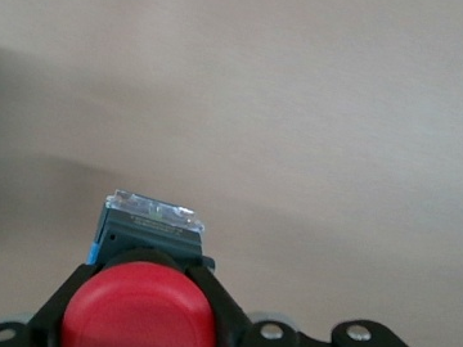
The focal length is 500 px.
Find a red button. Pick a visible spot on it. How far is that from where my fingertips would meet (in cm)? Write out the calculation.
Where the fingertips would meet: pixel (145, 290), depth ≈ 16.4 cm
Red button: pixel (139, 327), depth ≈ 10.8 cm
Forward = object depth - fingertip depth = 10.8 - 16.4 = -5.6 cm
Right of the fingertips ≈ 0.2 cm
Down from the fingertips ≈ -1.3 cm
Straight-line distance = √(forward² + right² + down²) = √((-5.6)² + 0.2² + (-1.3)²) = 5.8 cm
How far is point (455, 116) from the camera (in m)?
0.289
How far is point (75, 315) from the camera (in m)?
0.110
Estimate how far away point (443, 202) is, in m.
0.292
